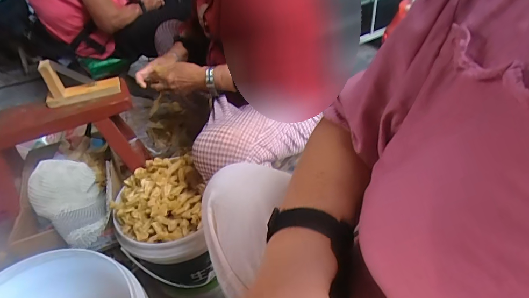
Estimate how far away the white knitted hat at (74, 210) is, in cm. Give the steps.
Endpoints: (35, 167), (110, 241)
True span ≈ 22.5 cm
Span in the image = √((110 − 35)² + (241 − 167)²) = 105 px
Focal length ≈ 330 px
Distance = focal length × true span ÷ span in the image = 330 × 22.5 ÷ 105 = 70.7 cm
